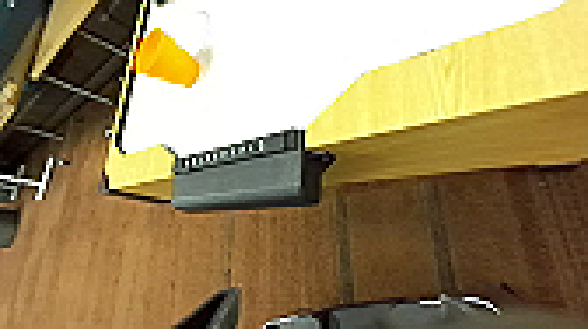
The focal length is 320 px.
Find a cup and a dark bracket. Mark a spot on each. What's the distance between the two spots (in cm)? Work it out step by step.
Cup: at (169, 57), depth: about 46.1 cm
Dark bracket: at (239, 169), depth: about 34.7 cm
Difference in the image plane: about 20.2 cm
Depth difference = 46.1 - 34.7 = 11.4 cm
Total distance = sqrt(difference in the image plane^2 + depth difference^2) = sqrt(20.2^2 + 11.4^2) = 23.2 cm
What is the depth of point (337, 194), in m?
1.173
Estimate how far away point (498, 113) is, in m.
0.198
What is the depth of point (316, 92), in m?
0.324
